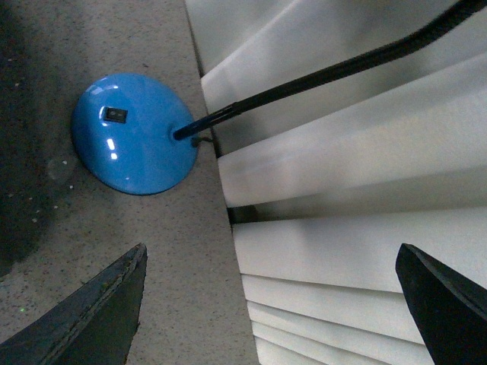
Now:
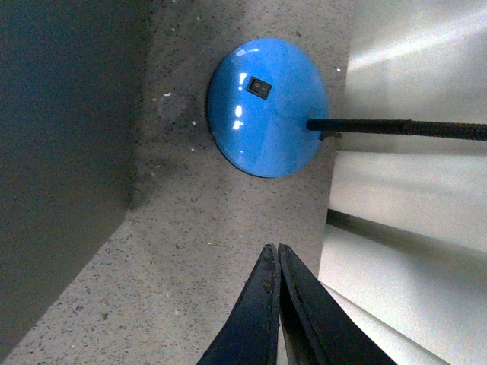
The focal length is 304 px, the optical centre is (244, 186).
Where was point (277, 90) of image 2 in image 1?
[137, 114]
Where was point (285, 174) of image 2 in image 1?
[173, 185]
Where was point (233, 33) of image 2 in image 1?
[82, 77]
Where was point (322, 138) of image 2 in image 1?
[195, 145]
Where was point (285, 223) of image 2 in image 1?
[189, 230]
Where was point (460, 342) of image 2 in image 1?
[341, 264]
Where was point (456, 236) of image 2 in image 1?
[314, 185]
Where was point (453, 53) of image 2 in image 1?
[261, 48]
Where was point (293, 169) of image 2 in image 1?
[178, 179]
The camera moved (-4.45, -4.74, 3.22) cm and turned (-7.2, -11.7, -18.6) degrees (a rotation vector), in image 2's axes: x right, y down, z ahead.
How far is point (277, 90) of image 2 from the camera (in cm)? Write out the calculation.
Match in image 1: (137, 114)
Lens distortion: small
Without the rotation = (137, 114) rotated by (7.2, 11.7, 18.6) degrees = (233, 56)
Disparity in x = 233 − 277 = -44 px
Pixels from centre = 233 − 244 = -11 px
Depth = (focal length × move right − pixels from centre × move ahead) ÷ disparity = (304 × (-4.45) − (-11) × 3.22) ÷ (-44) = (-1352.8 − (-35.42)) ÷ (-44) = -1317.38 ÷ (-44) = 29.9 cm
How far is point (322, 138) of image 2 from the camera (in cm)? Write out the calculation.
Match in image 1: (195, 145)
Lens distortion: small
Without the rotation = (195, 145) rotated by (7.2, 11.7, 18.6) degrees = (278, 102)
Disparity in x = 278 − 322 = -44 px
Pixels from centre = 278 − 244 = 34 px
Depth = (focal length × move right − pixels from centre × move ahead) ÷ disparity = (304 × (-4.45) − 34 × 3.22) ÷ (-44) = (-1352.8 − 109.48) ÷ (-44) = -1462.28 ÷ (-44) = 33.2 cm
